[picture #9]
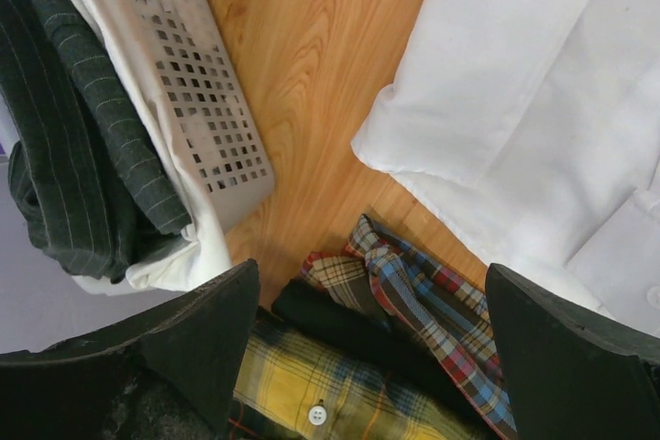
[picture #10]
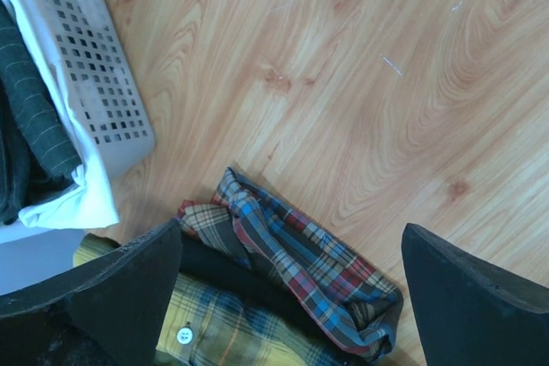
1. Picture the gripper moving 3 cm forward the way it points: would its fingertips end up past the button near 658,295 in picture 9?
Yes
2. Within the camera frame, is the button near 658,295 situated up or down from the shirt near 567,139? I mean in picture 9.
Down
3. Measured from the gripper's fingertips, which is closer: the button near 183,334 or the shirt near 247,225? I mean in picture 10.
The shirt
